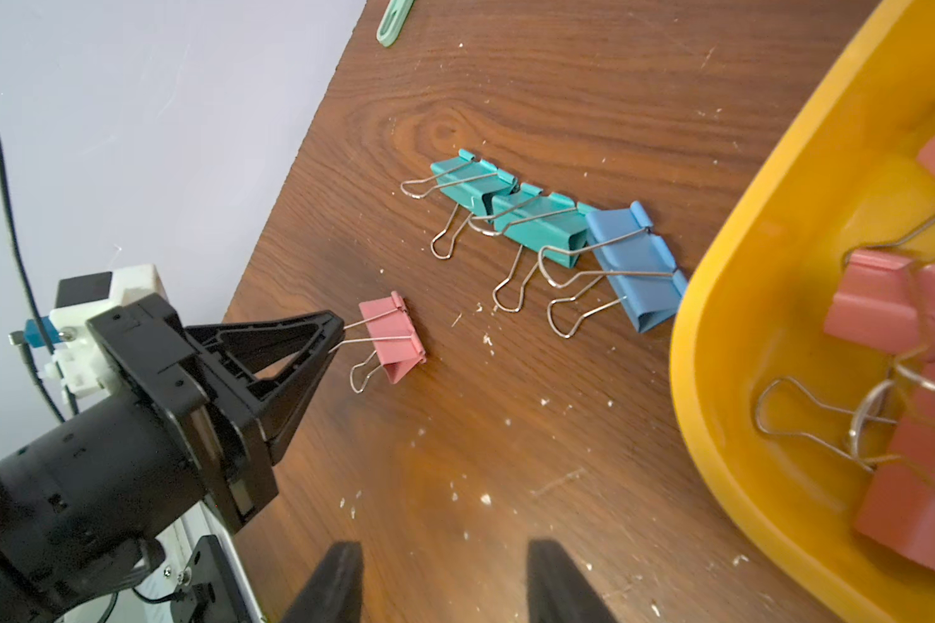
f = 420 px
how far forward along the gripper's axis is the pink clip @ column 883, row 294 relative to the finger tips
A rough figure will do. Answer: The pink clip @ column 883, row 294 is 6 cm ahead.
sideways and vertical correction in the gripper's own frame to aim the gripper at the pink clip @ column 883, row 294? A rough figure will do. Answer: It's 14 cm to the right and 4 cm up in the gripper's frame.
